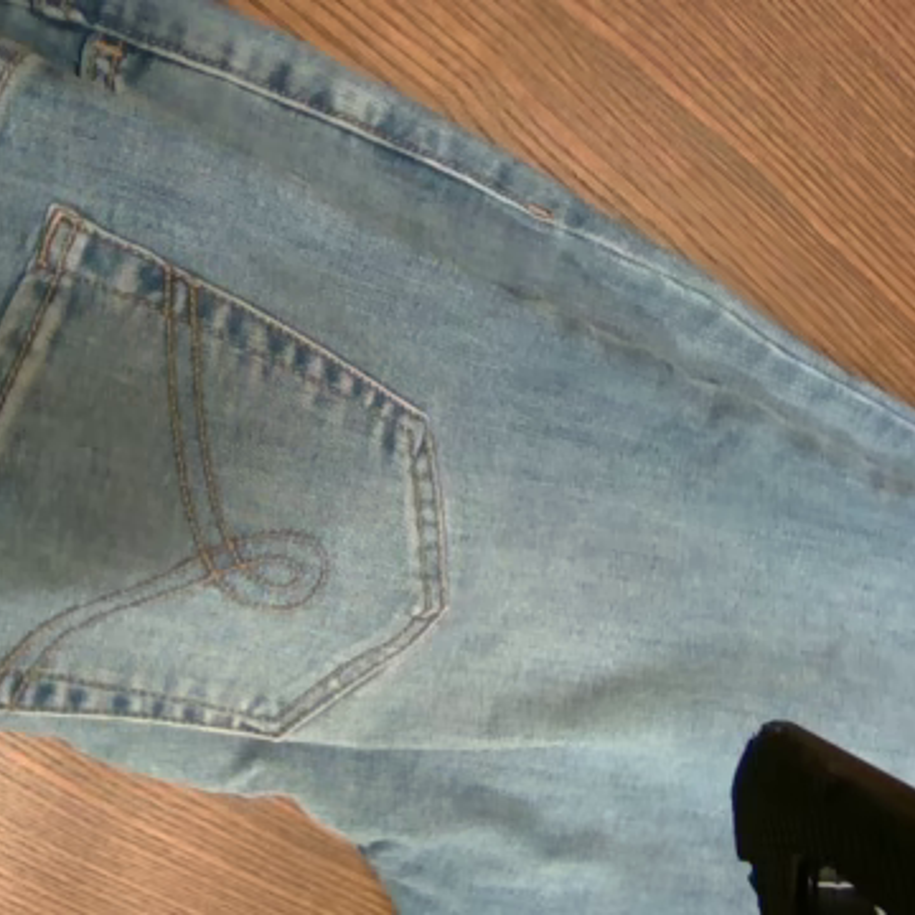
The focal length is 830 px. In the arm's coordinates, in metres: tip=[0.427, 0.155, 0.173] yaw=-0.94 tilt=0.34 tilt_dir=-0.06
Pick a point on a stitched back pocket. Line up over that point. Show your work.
Stitched back pocket: at (174, 509)
Spot straight below the gripper: (232, 458)
Error right in the image ≈ -0.019 m
Error up in the image ≈ -0.016 m
Image right, in the arm's axes = (cos(yaw), sin(yaw)) = (cos(-0.94), sin(-0.94)) = (0.590, -0.808)
Image up, in the arm's axes = (-sin(yaw), cos(yaw)) = (0.808, 0.590)
Move = error right × image right + error up × image up = -0.019 × (0.590, -0.808) + (-0.016) × (0.808, 0.590) = (-0.024, 0.006) m
Target = tip + move = (0.427, 0.155) + (-0.024, 0.006) = (0.403, 0.161) m
Length of the move = √((-0.024)² + 0.006²) = 0.025 m
Lined up before the move (within 0.02 m)? 0.025 ≥ 0.02, so no
